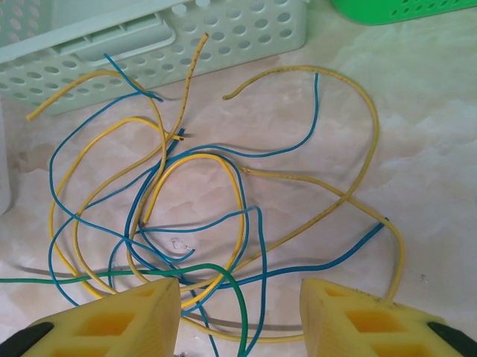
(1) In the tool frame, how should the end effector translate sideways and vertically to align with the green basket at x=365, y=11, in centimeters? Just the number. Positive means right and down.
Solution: [8.5, -9.1]
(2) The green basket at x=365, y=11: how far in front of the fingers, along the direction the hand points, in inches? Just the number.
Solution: 6.1
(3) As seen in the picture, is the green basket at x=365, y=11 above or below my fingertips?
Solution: above
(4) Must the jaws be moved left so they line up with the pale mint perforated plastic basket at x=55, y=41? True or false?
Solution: true
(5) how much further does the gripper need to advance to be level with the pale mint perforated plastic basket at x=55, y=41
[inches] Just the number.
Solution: 4.6
